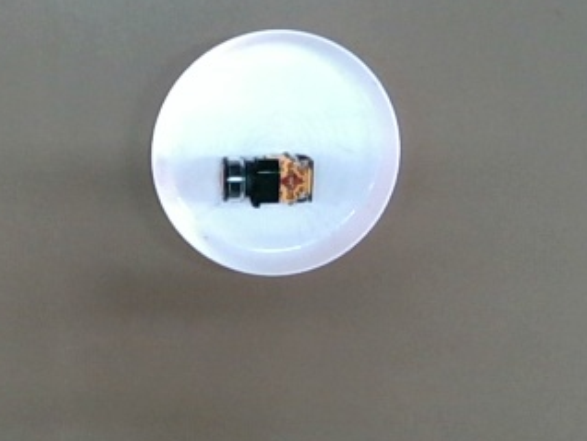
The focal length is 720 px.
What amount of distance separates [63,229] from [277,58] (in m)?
0.21

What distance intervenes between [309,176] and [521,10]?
0.20 meters

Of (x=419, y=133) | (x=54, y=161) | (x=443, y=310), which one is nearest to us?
(x=54, y=161)

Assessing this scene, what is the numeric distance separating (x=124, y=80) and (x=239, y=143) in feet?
0.32

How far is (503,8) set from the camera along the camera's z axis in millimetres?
553

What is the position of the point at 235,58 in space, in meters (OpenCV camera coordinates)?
(-0.044, -0.120, 0.529)

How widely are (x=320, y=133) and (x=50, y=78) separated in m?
0.21

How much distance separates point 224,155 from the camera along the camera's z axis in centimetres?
54.9

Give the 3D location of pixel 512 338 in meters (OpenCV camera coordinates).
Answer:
(0.178, 0.098, 0.622)

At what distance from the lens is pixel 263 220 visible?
567 mm

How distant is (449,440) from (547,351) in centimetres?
11.1

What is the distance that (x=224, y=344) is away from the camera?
1.931 feet

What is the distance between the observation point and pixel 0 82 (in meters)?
0.51

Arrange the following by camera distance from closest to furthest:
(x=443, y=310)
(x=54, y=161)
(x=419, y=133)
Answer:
(x=54, y=161)
(x=419, y=133)
(x=443, y=310)

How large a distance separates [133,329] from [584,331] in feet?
1.22

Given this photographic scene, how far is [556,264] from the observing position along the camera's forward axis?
612 mm

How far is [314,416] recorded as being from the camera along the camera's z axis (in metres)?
0.62

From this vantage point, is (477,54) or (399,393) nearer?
(477,54)

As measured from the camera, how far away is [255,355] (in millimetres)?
595

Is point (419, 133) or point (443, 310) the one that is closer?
point (419, 133)

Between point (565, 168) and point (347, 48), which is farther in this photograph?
point (565, 168)

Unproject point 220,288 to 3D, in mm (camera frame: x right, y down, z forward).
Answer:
(-60, 55, 576)

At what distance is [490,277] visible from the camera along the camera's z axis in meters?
0.61
